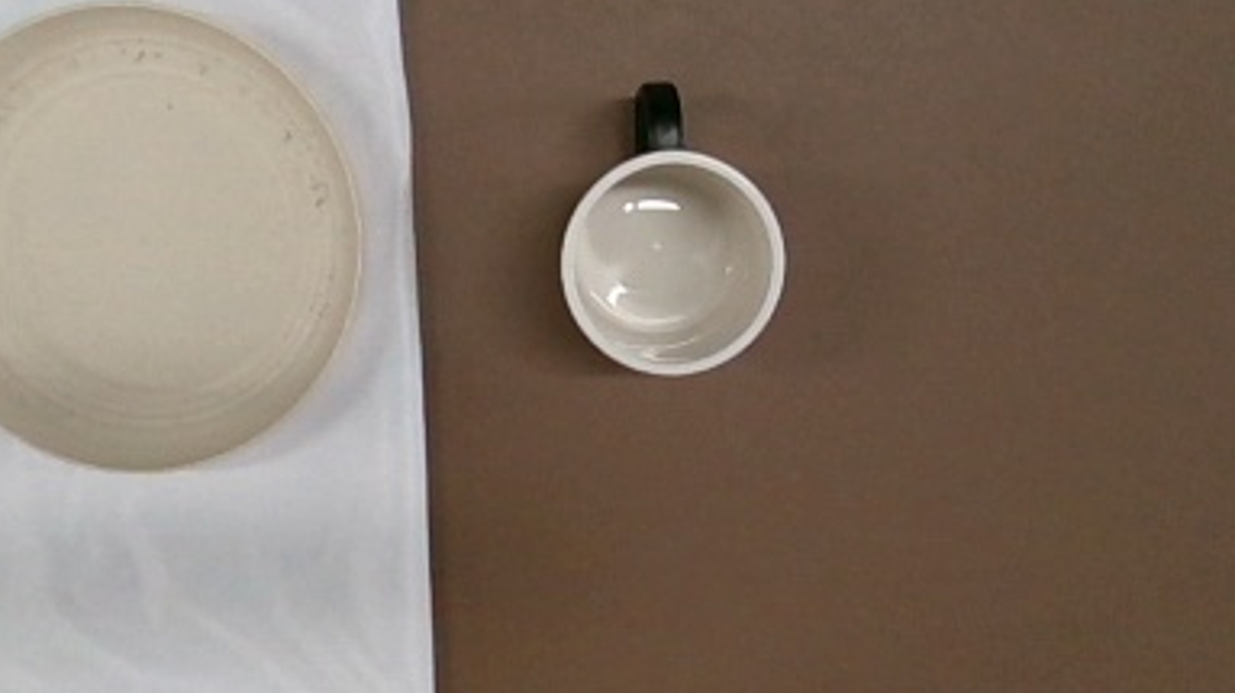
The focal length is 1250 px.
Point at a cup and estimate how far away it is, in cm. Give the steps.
Location: (675, 256)
Edges: (620, 364), (725, 164)
Apparent size = sqrt((725 - 620)^2 + (364 - 164)^2) = 226 px
Physical size ≈ 10.5 cm
Distance from the camera = focal length * physical size / apparent size = 1250 * 10.5 / 226 = 58.1 cm
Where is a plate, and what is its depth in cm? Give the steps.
Location: (133, 240)
Edges: (130, 4), (130, 468)
Apparent size = 468 - 4 = 464 px
Physical size ≈ 22.6 cm
Distance from the camera = focal length * physical size / apparent size = 1250 * 22.6 / 464 = 60.9 cm
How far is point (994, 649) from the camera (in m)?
0.64
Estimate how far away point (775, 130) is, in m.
0.60
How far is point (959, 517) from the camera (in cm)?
62.7
